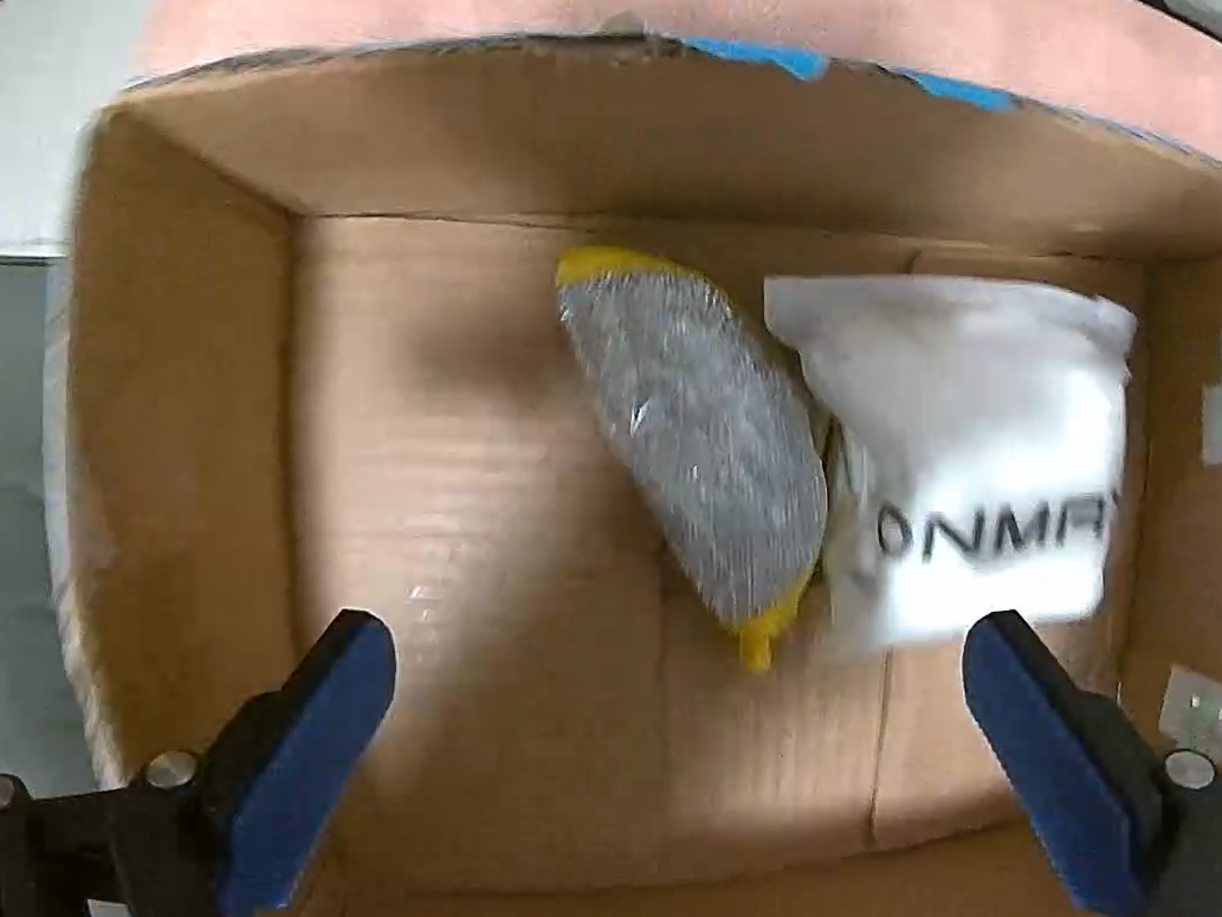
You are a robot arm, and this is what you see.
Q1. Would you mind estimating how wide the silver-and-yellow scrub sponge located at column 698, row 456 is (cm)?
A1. 5.2 centimetres

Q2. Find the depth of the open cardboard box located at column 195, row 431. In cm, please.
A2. 14.5 centimetres

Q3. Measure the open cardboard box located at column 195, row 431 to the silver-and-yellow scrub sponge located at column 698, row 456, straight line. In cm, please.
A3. 12.9 centimetres

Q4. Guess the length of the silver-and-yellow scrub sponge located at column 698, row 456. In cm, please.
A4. 11.0 centimetres

